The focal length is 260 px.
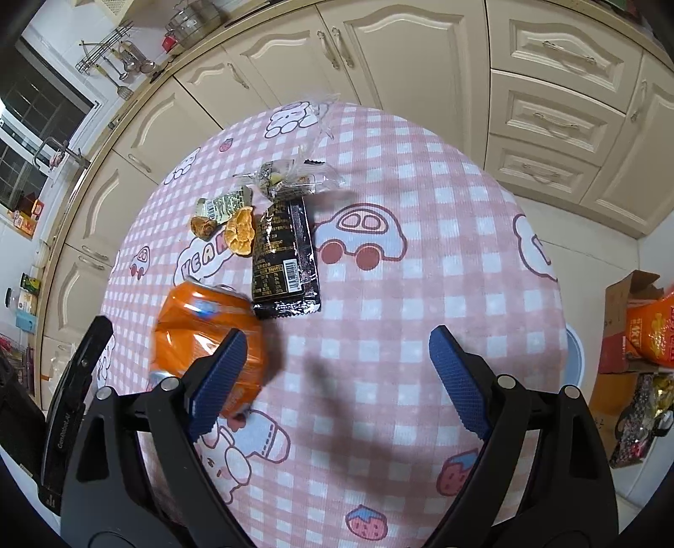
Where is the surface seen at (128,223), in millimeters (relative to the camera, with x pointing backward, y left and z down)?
(-838, 899, -156)

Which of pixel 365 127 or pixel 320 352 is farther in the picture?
pixel 365 127

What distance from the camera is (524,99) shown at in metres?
0.433

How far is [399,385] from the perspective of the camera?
0.127 m

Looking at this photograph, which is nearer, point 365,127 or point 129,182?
point 365,127

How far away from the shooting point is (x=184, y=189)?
28.8 centimetres

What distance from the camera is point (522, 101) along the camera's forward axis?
443mm

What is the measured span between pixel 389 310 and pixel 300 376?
0.068 metres

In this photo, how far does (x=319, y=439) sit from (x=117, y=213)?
1154 millimetres

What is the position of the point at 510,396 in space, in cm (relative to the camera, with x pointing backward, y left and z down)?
(-6.0, -5.4, 4.3)

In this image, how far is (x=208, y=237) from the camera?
0.746 feet

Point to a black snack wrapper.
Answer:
[284,261]

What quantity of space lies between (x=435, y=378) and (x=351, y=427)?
55mm

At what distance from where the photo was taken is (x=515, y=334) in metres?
0.112

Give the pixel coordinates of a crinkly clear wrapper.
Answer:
(287,177)

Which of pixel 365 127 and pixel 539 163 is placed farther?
pixel 539 163

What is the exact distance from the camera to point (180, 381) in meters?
0.070

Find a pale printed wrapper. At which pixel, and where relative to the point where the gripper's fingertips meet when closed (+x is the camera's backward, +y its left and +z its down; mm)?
[223,205], offset (-95, 109, -88)

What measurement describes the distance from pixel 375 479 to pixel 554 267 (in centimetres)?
92.2

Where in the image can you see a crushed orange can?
(202, 337)

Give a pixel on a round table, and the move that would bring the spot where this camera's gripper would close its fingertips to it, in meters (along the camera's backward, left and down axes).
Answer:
(421, 253), offset (-0.020, -0.048, -0.040)

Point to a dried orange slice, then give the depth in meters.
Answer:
[240, 232], 0.202 meters

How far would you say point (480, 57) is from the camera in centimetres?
39.6
